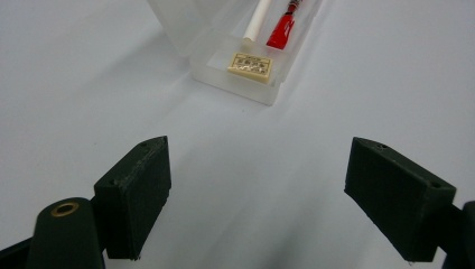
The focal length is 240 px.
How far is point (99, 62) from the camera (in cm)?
21.2
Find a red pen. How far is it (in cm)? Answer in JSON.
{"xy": [283, 28], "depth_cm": 22.5}
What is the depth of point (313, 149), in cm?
16.8
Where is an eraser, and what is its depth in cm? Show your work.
Location: (251, 63)
Edges: (232, 61), (271, 72)
Size in the image = √((271 − 232)² + (72 − 61)²) = 41 px
Actual size ≈ 3.3 cm
Depth = focal length × actual size / size in the image = 240 × 3.3 / 41 = 19.3 cm
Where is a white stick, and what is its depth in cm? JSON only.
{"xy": [261, 19], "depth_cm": 23.6}
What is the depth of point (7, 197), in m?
0.147
